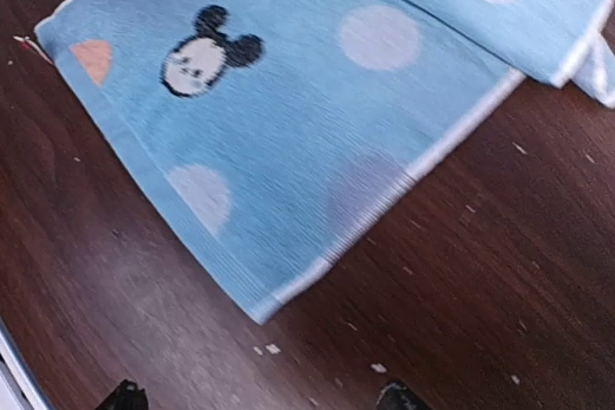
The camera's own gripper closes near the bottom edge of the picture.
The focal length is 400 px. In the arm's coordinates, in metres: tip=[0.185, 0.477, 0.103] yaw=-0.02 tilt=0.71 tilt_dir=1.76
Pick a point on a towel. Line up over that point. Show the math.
Towel: at (277, 66)
Spot straight below the gripper: (293, 356)
Gap right in the picture ≈ -0.002 m
Gap up in the picture ≈ 0.147 m
Picture right, in the arm's axes = (cos(yaw), sin(yaw)) = (cos(-0.02), sin(-0.02)) = (1.000, -0.020)
Picture up, in the arm's axes = (-sin(yaw), cos(yaw)) = (0.020, 1.000)
Move = gap right × picture right + gap up × picture up = -0.002 × (1.000, -0.020) + 0.147 × (0.020, 1.000) = (0.001, 0.147) m
Goal = tip + move = (0.185, 0.477) + (0.001, 0.147) = (0.186, 0.624) m
Distance to move = √(0.001² + 0.147²) = 0.147 m
Lined up to begin with (within 0.02 m)? 0.147 ≥ 0.02, so no
